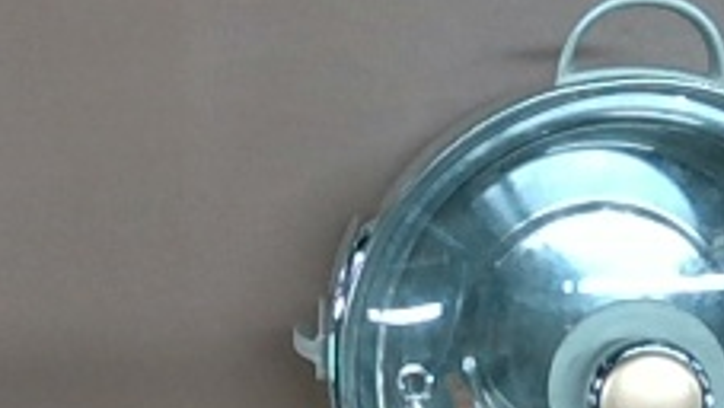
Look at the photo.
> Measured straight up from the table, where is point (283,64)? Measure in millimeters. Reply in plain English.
Relative to the table, the height of point (283,64) is 0 mm.
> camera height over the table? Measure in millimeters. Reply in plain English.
The lens's height over the table is 636 mm.
